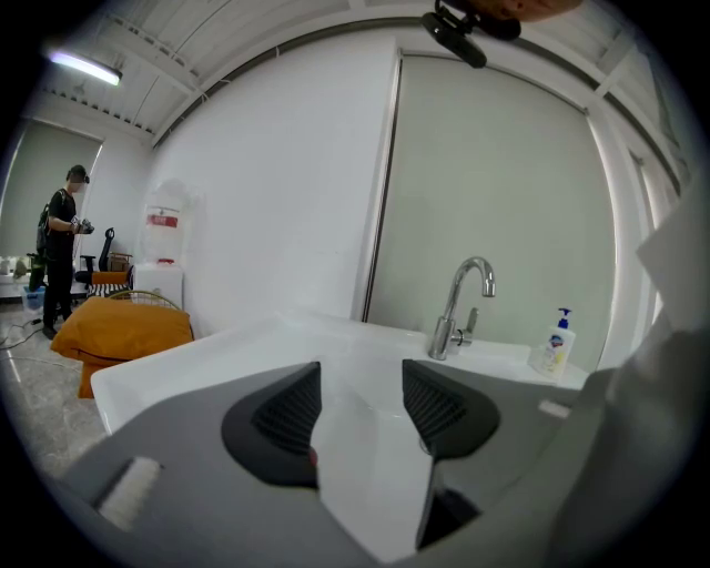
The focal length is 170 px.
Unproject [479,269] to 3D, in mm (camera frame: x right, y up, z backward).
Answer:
(226, 23, -272)

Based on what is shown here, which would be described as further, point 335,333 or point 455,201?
point 455,201

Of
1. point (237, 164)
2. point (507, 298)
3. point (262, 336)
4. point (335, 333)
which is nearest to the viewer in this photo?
point (262, 336)

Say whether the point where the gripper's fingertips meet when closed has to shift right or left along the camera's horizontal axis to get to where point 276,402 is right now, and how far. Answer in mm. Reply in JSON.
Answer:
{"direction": "left", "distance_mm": 39}

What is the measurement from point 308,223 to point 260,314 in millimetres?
377

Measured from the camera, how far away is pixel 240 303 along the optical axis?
23.25 inches

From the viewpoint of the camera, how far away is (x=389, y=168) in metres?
0.60

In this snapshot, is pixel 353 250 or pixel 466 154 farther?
pixel 466 154

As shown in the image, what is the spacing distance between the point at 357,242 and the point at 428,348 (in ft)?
1.17

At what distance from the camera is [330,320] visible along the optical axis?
481 millimetres

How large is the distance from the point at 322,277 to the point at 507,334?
734mm

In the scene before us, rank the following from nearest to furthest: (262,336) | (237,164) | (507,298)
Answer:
(262,336)
(507,298)
(237,164)

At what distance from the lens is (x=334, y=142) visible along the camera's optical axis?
49.0 cm

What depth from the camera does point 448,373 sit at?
0.221 feet

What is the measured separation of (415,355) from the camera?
1.286 feet

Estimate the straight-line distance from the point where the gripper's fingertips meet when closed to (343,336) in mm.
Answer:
351

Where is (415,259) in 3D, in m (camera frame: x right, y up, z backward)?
(0.209, 0.082, -0.591)

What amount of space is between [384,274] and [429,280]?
168 mm

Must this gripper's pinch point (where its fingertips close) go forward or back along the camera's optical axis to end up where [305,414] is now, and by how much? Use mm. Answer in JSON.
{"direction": "back", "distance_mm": 40}

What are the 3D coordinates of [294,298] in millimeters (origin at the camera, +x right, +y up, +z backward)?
(-209, -58, -527)

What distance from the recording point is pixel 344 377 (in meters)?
0.36

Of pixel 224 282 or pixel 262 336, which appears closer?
pixel 262 336

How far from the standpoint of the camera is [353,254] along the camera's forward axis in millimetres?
482

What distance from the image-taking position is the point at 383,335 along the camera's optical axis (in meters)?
0.44

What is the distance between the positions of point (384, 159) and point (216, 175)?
0.87 metres

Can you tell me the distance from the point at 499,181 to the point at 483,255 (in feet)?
1.14

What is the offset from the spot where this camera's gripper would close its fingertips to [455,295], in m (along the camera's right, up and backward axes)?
(0.223, 0.019, -0.255)
